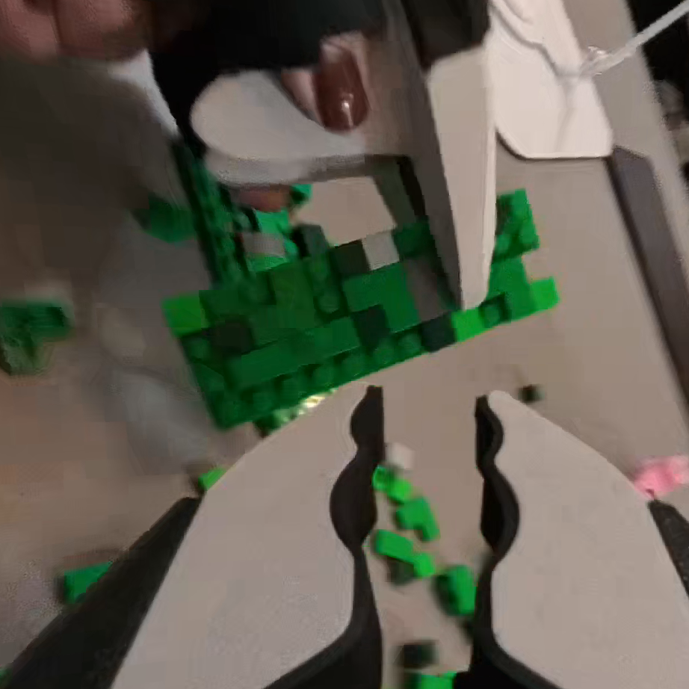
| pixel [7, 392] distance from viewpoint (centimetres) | 15.0 |
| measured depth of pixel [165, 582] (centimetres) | 7.9 |
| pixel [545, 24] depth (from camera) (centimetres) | 41.3 |
